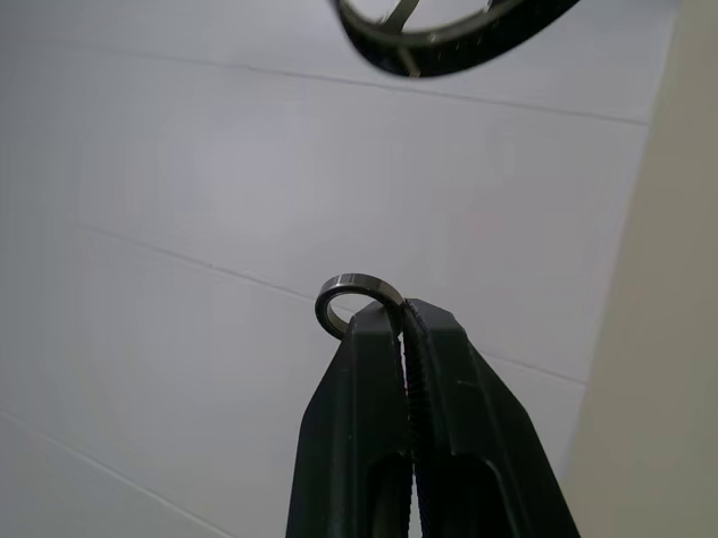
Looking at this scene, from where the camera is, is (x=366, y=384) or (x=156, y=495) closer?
(x=366, y=384)

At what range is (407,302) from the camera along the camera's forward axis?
3.80 inches

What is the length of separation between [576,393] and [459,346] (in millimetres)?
624

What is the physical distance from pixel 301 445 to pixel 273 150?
2.590 ft

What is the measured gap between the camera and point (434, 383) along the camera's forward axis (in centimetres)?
6.9

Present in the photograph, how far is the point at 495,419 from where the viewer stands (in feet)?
0.21

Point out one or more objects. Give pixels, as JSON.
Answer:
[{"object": "tiny thin ring", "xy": [358, 300]}]

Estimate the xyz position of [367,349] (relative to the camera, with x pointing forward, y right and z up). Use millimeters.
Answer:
(76, 1, -14)

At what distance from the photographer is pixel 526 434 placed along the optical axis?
2.53 inches

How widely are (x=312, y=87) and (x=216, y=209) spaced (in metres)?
0.28

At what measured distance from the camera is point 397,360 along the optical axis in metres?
0.07

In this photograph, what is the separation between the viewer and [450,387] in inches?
2.66

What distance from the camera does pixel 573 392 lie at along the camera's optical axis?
0.61m

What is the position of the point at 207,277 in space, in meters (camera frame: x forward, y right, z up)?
(0.799, -0.271, -0.016)

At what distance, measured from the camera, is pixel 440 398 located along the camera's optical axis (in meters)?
0.07

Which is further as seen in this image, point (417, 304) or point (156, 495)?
point (156, 495)

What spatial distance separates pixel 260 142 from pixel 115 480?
2.189 ft

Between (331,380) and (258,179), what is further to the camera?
(258,179)
